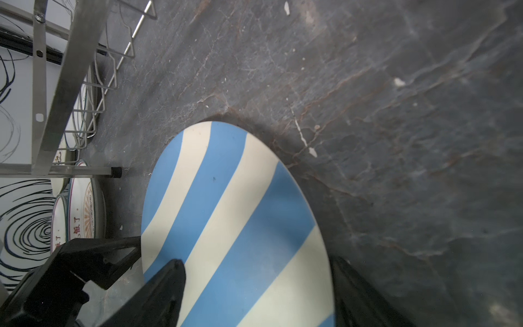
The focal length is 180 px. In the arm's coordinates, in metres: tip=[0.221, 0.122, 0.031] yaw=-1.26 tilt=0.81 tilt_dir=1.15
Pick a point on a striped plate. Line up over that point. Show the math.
Striped plate: at (227, 217)
Going straight down, the gripper lands at: (272, 253)
Gap right in the picture ≈ -0.038 m
Gap up in the picture ≈ 0.015 m
Picture right, in the arm's axes = (cos(yaw), sin(yaw)) = (cos(-1.26), sin(-1.26)) = (0.306, -0.952)
Picture up, in the arm's axes = (-sin(yaw), cos(yaw)) = (0.952, 0.306)
Move = gap right × picture right + gap up × picture up = -0.038 × (0.306, -0.952) + 0.015 × (0.952, 0.306) = (0.003, 0.041) m
Goal = tip + move = (0.221, 0.122) + (0.003, 0.041) = (0.224, 0.163) m
Distance to move = √(0.003² + 0.041²) = 0.041 m
Lined up already (within 0.02 m)? 0.041 ≥ 0.02, so no
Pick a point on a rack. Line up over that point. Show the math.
Rack: at (79, 72)
Going straight down, the gripper lands at: (272, 253)
Gap right in the picture ≈ -0.104 m
Gap up in the picture ≈ 0.108 m
Picture right, in the arm's axes = (cos(yaw), sin(yaw)) = (cos(-1.26), sin(-1.26)) = (0.306, -0.952)
Picture up, in the arm's axes = (-sin(yaw), cos(yaw)) = (0.952, 0.306)
Move = gap right × picture right + gap up × picture up = -0.104 × (0.306, -0.952) + 0.108 × (0.952, 0.306) = (0.071, 0.132) m
Goal = tip + move = (0.221, 0.122) + (0.071, 0.132) = (0.292, 0.254) m
Distance to move = √(0.071² + 0.132²) = 0.150 m
Lined up already (within 0.02 m)? 0.150 ≥ 0.02, so no
